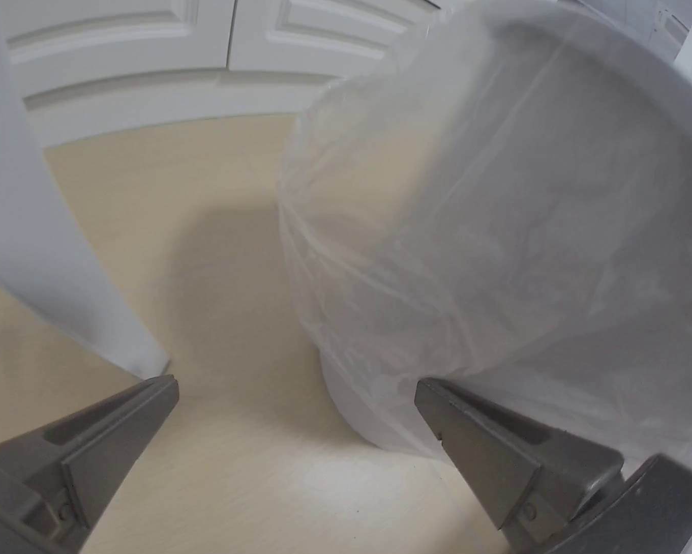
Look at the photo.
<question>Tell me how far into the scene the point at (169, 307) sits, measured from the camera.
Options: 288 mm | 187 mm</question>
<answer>187 mm</answer>
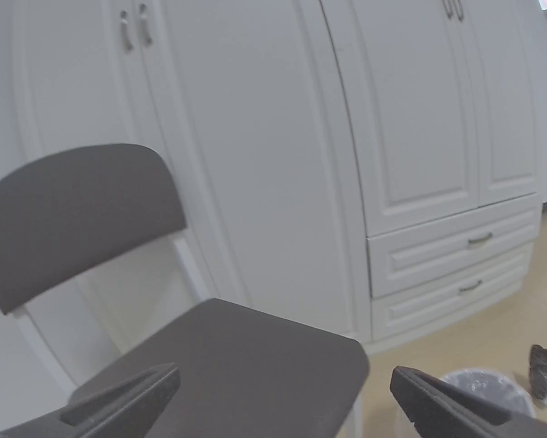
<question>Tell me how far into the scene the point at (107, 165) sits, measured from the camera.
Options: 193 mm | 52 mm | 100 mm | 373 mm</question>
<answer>373 mm</answer>
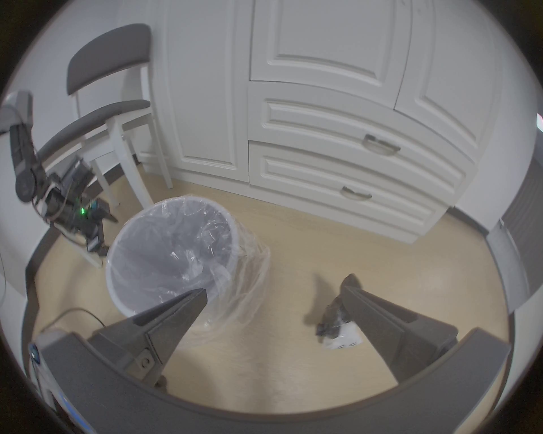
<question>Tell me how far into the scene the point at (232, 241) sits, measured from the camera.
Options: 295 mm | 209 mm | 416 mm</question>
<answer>209 mm</answer>
